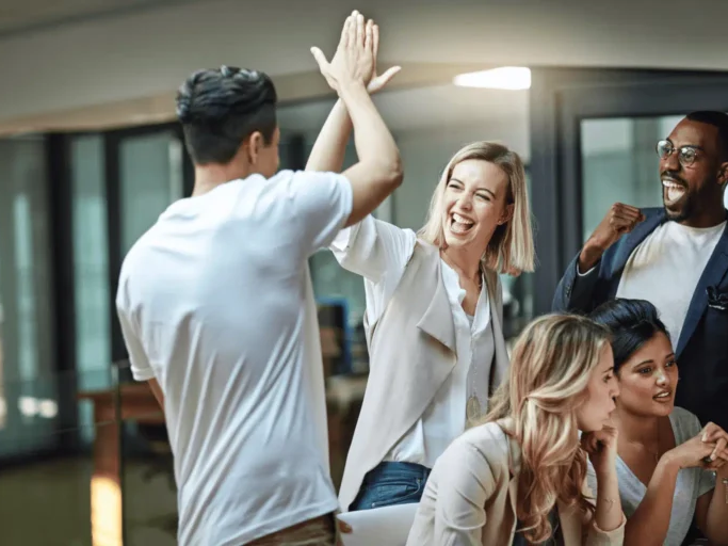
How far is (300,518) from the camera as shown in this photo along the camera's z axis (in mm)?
2089

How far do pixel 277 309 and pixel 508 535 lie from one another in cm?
87

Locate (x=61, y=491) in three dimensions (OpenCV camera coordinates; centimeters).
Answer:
(-117, 84, 427)

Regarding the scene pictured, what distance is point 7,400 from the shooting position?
4273 millimetres

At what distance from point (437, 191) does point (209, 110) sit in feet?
4.09

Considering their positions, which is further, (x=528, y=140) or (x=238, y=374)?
(x=528, y=140)

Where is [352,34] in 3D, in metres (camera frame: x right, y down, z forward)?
(-0.03, -0.52, 2.43)

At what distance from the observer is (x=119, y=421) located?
173 inches

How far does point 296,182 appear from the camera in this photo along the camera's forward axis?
204 centimetres

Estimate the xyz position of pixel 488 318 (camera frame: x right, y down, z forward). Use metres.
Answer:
(0.36, 0.13, 3.16)

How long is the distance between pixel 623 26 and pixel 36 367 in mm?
2533

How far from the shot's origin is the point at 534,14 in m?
3.85

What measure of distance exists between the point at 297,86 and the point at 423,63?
19.7 inches

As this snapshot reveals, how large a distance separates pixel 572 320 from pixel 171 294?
3.41 ft

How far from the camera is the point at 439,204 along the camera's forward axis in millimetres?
3240

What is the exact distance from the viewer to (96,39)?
426 centimetres

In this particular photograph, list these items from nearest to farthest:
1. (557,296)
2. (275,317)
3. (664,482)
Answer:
(275,317), (664,482), (557,296)

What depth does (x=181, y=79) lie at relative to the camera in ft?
14.1

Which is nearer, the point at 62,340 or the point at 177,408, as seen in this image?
the point at 177,408

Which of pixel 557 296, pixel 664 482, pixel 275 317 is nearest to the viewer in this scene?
pixel 275 317

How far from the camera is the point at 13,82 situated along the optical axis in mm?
4246

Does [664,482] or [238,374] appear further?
[664,482]

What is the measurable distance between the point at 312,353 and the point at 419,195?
5.91 ft
